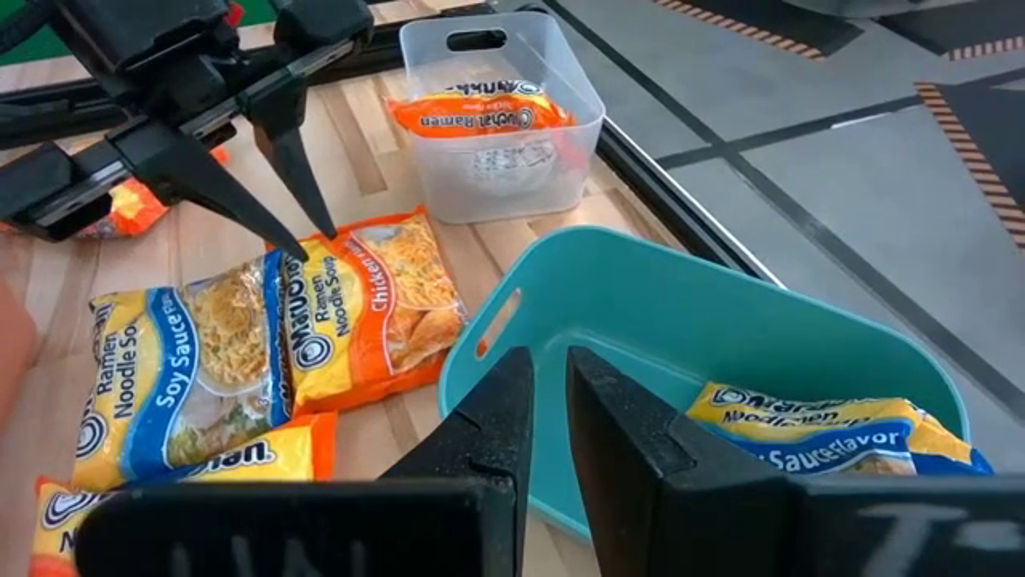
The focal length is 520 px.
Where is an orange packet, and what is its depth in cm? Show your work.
Pixel: (478, 109)
Opposite edges: (394, 117), (552, 101)
Size in pixels = √((552 − 394)² + (117 − 101)²) = 159 px
Real size ≈ 10.8 cm
Distance = focal length × real size ÷ size in pixels = 520 × 10.8 ÷ 159 = 35.3 cm
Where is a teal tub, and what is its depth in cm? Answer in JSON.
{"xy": [689, 322], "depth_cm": 29.5}
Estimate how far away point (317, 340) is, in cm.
29.7
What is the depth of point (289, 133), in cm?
25.3
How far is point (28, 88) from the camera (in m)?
0.504
